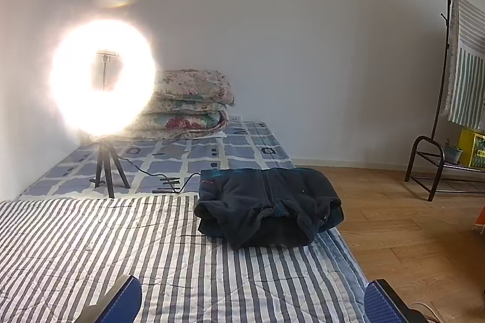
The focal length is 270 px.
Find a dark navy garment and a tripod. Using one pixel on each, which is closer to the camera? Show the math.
Dark navy garment: pixel (268, 207), depth ≈ 54.7 cm
Tripod: pixel (107, 165), depth ≈ 68.2 cm
Comparison: 54.7 < 68.2
Closer to the camera: dark navy garment
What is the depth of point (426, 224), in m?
1.29
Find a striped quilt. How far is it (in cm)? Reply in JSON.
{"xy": [205, 314], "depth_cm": 37.5}
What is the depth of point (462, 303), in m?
0.75
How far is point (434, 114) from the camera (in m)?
1.73
